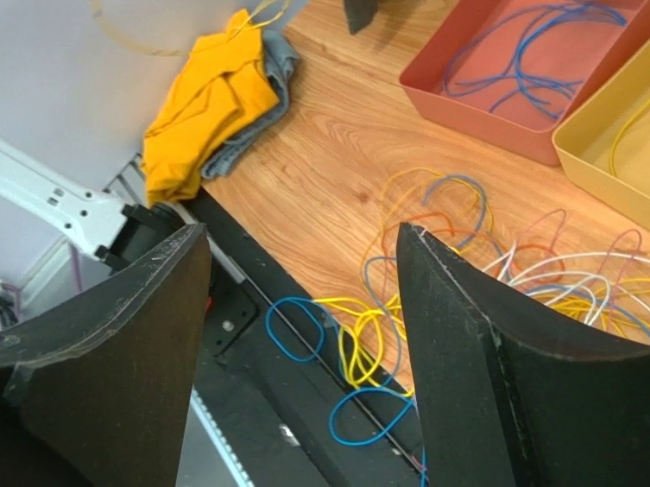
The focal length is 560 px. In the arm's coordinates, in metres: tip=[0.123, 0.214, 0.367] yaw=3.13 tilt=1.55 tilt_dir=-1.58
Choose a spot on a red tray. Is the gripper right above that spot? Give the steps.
Red tray: at (470, 117)
Where the gripper would land: (553, 469)
Error right in the picture ≈ 0.012 m, after correcting for the viewing angle (in raw pixels, the point is left of the landing spot)
Error up in the picture ≈ 0.298 m
Picture right, in the arm's axes = (cos(yaw), sin(yaw)) = (cos(3.13), sin(3.13)) = (-1.000, 0.012)
Picture up, in the arm's axes = (-sin(yaw), cos(yaw)) = (-0.012, -1.000)
Move = error right × picture right + error up × picture up = 0.012 × (-1.000, 0.012) + 0.298 × (-0.012, -1.000) = (-0.016, -0.298) m
Target = tip + move = (0.123, 0.214) + (-0.016, -0.298) = (0.107, -0.084) m
Length of the move = √((-0.016)² + (-0.298)²) = 0.298 m
Lined up (within 0.02 m)? 0.298 ≥ 0.02, so no
